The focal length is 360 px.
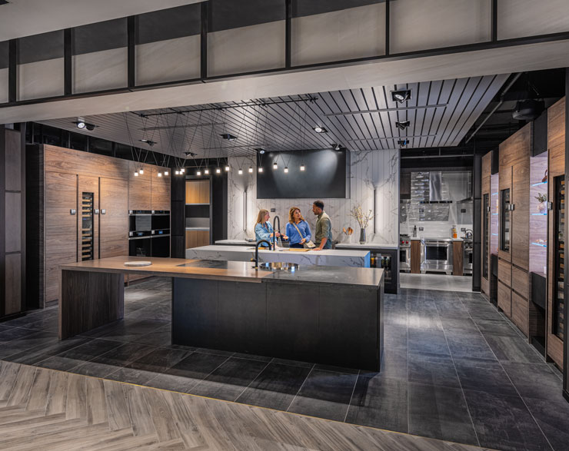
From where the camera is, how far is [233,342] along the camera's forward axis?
4.05 metres

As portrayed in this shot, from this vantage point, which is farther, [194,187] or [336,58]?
[194,187]

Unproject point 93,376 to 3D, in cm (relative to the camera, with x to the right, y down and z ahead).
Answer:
(-183, 145, 343)

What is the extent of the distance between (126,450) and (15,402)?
1362mm

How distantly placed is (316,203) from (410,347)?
3.40 m

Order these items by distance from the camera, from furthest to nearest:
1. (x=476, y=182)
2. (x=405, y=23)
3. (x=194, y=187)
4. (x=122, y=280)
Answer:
(x=194, y=187), (x=476, y=182), (x=122, y=280), (x=405, y=23)

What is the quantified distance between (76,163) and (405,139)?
6161 mm

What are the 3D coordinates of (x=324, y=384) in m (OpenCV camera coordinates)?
(0.37, 1.45, 3.26)

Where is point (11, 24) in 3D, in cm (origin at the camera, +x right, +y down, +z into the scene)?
(-211, -156, 276)

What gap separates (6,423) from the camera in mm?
2670

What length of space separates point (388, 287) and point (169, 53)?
575cm

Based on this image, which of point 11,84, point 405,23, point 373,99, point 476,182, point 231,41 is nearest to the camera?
point 405,23

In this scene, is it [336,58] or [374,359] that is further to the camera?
[374,359]

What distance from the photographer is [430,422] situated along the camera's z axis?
2650 mm

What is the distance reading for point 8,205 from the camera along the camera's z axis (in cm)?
543

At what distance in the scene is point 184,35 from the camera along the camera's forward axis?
10.7 feet

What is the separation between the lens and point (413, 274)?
9586 millimetres

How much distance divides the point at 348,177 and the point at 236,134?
2750 millimetres

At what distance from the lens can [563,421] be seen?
269 centimetres

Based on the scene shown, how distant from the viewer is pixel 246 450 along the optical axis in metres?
2.35

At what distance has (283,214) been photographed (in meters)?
8.78

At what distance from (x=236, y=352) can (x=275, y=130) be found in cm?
391

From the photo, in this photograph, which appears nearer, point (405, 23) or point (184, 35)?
point (405, 23)
